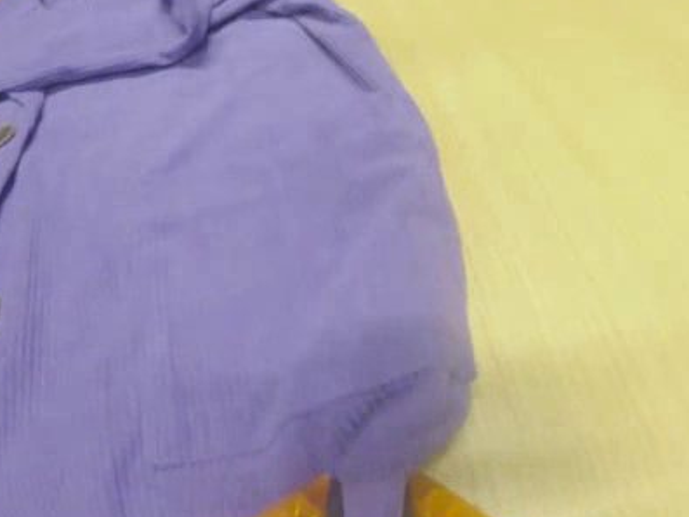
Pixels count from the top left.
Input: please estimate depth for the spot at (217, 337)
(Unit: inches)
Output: 7.2
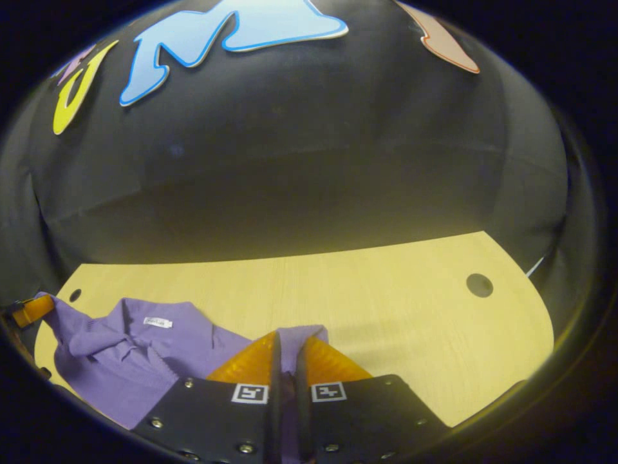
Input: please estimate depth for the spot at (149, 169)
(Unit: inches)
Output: 9.0
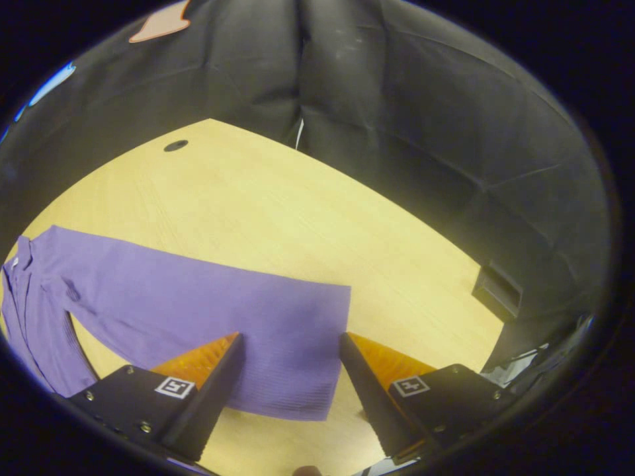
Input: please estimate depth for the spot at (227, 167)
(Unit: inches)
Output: 10.5
